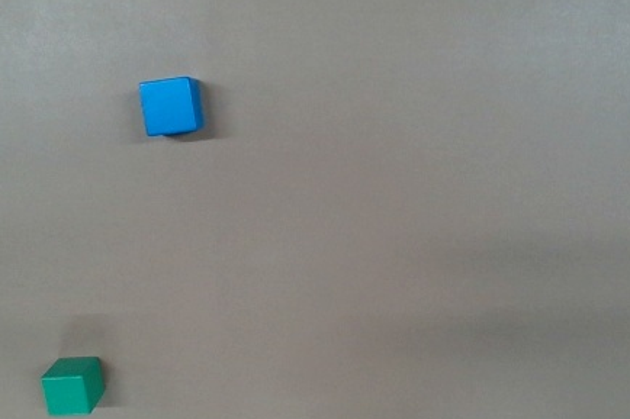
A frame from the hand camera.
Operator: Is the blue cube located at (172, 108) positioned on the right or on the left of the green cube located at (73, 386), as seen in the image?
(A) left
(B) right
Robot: B
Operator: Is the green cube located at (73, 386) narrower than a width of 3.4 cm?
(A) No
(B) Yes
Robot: A
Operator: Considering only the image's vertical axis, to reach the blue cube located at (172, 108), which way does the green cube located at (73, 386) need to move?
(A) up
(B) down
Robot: A
